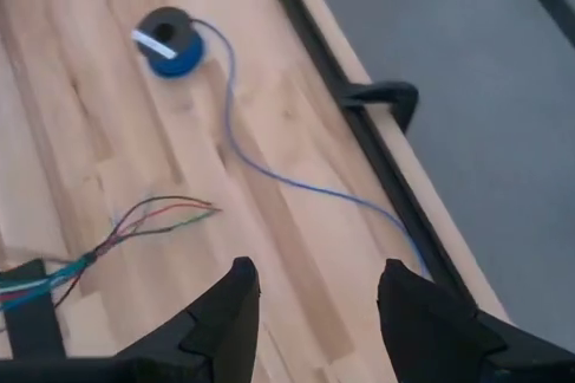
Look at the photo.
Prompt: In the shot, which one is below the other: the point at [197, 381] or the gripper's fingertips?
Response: the point at [197, 381]

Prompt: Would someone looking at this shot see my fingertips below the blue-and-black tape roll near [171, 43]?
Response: yes

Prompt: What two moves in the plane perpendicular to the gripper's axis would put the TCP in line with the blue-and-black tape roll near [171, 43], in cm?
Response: left 13.3, up 8.4

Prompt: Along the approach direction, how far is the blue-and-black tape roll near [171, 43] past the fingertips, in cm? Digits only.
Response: 35.5

